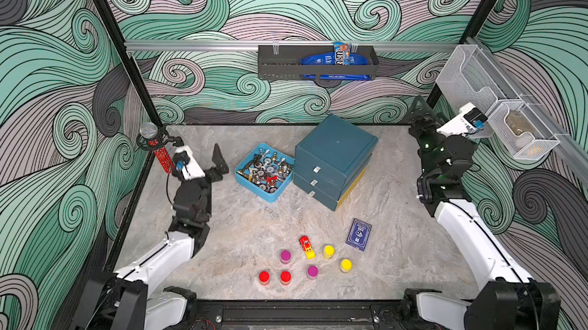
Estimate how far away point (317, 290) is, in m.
0.800
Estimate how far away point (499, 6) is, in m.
0.831
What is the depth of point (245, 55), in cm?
102.5
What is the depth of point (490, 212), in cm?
86.8
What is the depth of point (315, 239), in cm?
89.9
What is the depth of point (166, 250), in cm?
54.5
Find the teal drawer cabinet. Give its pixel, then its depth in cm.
(331, 161), 82.1 cm
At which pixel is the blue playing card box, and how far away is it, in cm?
(359, 233), 89.1 cm
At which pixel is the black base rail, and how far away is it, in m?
(203, 317), 0.736 m
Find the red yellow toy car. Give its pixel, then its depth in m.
(305, 241), 0.867 m
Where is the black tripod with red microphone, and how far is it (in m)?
(152, 137), 0.840 m
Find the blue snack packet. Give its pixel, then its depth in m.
(322, 57), 0.943 m
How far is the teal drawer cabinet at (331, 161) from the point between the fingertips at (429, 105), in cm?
30.2
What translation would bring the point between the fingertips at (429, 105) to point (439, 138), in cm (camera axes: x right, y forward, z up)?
-2.1, -7.9, -9.0
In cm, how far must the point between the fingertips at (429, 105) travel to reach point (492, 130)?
18.3
